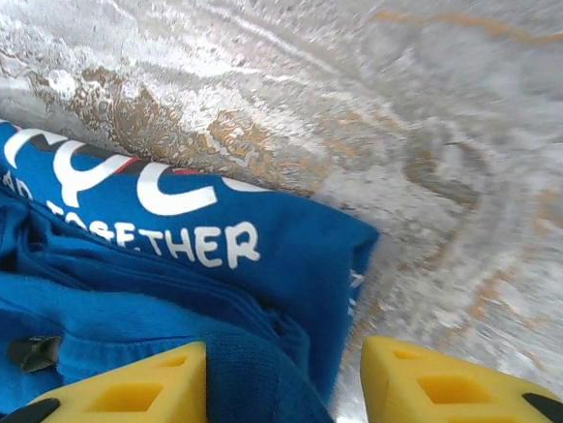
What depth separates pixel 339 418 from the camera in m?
0.14

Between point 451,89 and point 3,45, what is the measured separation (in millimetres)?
203

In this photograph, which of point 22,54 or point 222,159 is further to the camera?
point 22,54

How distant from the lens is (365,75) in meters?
0.12

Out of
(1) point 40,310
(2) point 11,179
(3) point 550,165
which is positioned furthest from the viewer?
(2) point 11,179

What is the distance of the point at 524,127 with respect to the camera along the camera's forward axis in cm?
11.0

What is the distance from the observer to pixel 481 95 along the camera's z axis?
0.11 meters

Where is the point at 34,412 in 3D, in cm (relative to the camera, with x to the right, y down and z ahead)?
(-4.0, 3.3, 6.1)

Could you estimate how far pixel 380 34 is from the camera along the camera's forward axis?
122 millimetres

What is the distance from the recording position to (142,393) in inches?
2.83

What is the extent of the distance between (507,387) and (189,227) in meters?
0.10

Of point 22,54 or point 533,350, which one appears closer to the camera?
point 533,350

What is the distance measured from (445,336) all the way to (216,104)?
11.7 cm

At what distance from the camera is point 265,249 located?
0.12 metres

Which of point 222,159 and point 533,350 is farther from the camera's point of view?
point 222,159

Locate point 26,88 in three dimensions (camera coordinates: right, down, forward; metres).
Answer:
(-0.122, -0.059, 0.180)

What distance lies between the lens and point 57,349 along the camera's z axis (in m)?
0.12

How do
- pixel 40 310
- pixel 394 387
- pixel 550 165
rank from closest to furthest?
pixel 394 387, pixel 550 165, pixel 40 310

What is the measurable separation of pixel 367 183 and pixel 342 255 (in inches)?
1.08

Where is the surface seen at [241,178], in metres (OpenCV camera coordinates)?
(-0.015, -0.013, 0.145)

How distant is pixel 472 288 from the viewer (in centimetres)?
12.0

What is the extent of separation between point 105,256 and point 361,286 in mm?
94

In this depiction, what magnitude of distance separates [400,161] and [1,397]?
0.510 ft
